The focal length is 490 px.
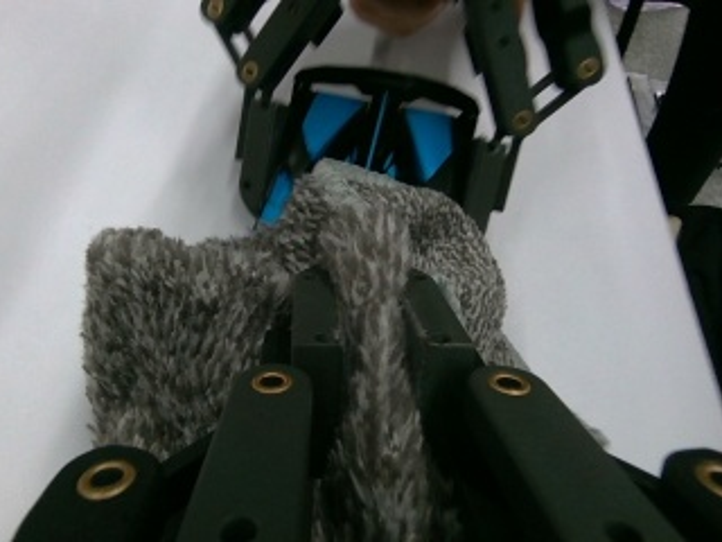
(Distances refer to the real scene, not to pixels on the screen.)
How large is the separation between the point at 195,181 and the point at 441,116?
9.7 cm

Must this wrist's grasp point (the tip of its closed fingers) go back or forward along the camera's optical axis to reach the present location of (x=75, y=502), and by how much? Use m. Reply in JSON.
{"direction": "back", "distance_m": 0.064}

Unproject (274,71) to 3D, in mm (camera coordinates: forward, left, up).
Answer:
(158, 29, 66)

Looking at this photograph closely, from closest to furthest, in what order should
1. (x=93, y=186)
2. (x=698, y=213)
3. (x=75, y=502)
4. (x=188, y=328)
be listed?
(x=75, y=502) < (x=188, y=328) < (x=93, y=186) < (x=698, y=213)

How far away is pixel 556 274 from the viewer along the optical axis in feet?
0.607

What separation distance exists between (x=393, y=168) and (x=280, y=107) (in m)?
0.044

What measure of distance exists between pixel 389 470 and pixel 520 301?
12.2 cm

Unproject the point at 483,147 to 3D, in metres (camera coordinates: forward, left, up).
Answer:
(0.157, -0.038, 0.038)

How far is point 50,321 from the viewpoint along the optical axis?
0.151 m

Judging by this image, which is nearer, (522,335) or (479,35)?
(479,35)

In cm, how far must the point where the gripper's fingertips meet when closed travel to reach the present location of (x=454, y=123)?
8.9

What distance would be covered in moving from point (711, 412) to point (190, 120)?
0.715ft

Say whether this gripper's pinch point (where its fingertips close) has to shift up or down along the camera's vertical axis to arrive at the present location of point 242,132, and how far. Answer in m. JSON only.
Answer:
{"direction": "up", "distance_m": 0.055}

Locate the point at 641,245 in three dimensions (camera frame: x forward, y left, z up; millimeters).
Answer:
(197, -107, 10)

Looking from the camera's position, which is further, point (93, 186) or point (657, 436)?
point (93, 186)

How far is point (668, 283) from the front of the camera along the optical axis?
0.620 feet

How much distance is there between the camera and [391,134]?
0.560ft

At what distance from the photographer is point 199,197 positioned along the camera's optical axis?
0.606 ft

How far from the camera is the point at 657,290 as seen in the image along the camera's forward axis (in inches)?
7.35

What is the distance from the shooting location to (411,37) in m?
0.254

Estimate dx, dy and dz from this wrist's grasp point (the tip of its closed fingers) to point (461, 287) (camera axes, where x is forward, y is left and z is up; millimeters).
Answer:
(-11, -21, 3)

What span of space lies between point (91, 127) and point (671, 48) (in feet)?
5.400

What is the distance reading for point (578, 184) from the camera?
0.211 m

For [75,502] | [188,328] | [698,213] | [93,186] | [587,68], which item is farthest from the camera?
[698,213]

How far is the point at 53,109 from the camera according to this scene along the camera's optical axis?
0.200 metres

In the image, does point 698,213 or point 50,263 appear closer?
point 50,263

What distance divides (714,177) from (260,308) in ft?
4.524
